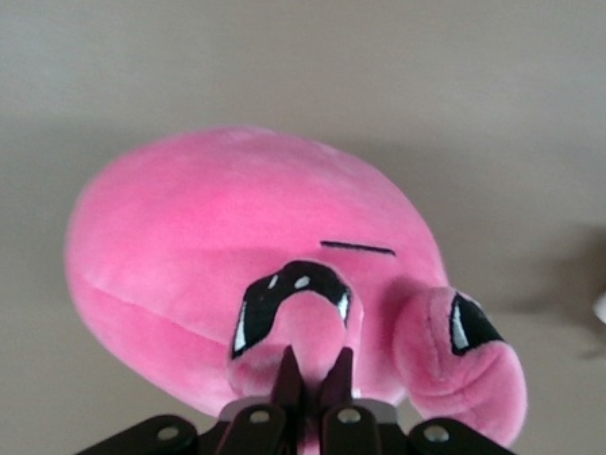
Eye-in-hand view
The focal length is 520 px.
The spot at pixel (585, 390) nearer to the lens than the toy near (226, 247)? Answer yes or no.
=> no
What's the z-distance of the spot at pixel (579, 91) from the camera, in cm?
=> 50.6 centimeters
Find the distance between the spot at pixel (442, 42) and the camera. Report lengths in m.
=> 0.482 meters
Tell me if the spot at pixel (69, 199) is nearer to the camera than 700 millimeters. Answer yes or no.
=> yes
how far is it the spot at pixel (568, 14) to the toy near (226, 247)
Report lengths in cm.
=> 46.2 centimeters
